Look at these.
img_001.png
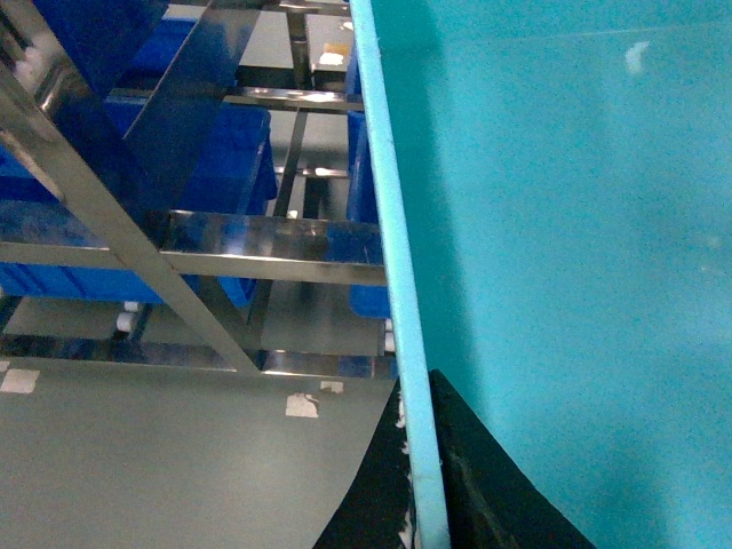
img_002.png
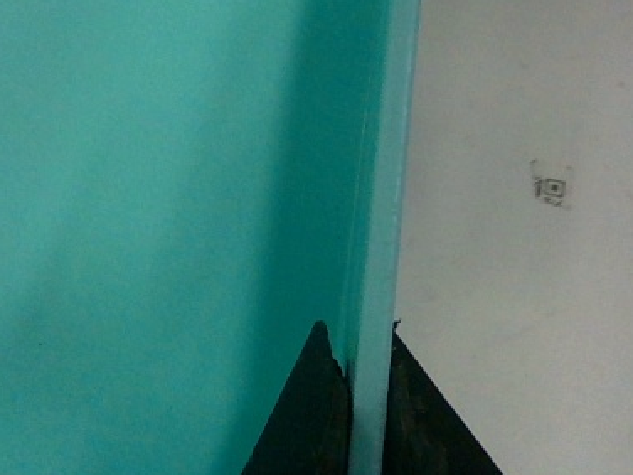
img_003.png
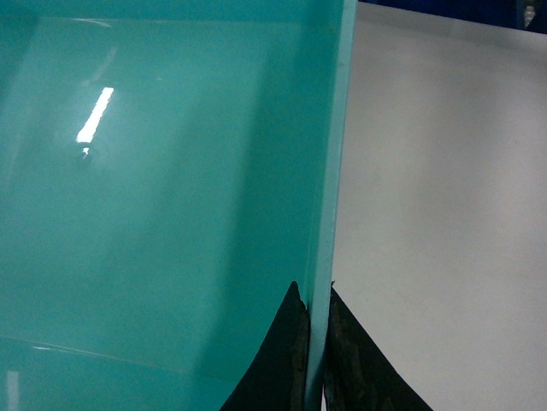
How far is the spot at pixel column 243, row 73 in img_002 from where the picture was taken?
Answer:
20.3 centimeters
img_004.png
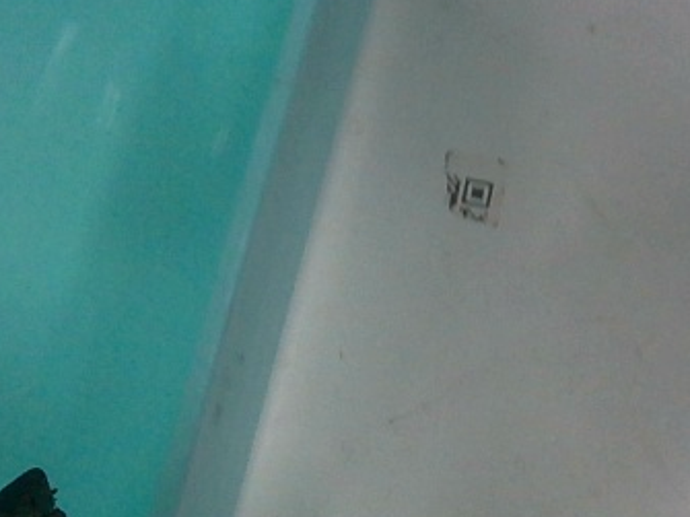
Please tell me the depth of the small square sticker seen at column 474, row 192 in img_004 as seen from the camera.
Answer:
22.8 centimeters
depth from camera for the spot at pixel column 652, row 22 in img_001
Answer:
19.6 centimeters
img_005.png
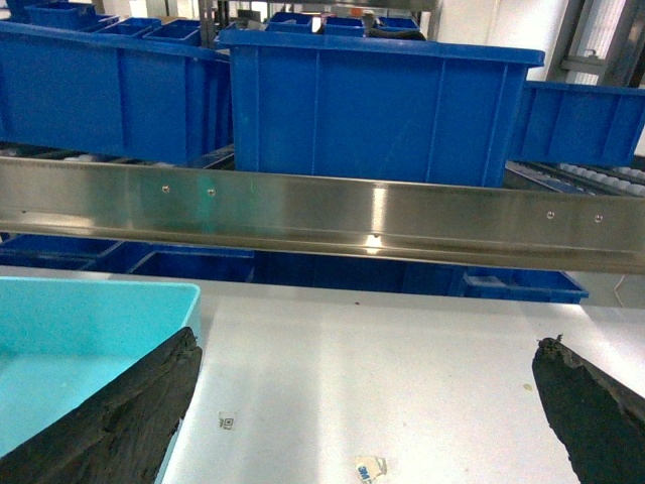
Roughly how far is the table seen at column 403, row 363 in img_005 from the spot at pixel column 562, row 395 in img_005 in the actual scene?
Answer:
39.0 centimeters
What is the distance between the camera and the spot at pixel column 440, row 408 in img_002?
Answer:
8.1 centimeters
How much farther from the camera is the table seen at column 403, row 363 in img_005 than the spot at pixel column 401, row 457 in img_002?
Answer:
38.9 centimeters
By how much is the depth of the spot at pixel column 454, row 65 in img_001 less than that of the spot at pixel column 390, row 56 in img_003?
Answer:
14.5 centimeters
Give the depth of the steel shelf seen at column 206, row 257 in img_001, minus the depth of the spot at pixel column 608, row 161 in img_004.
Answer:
10.0 centimeters
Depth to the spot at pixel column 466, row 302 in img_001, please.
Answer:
17.0 centimeters
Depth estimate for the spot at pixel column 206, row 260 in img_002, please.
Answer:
19.4 centimeters
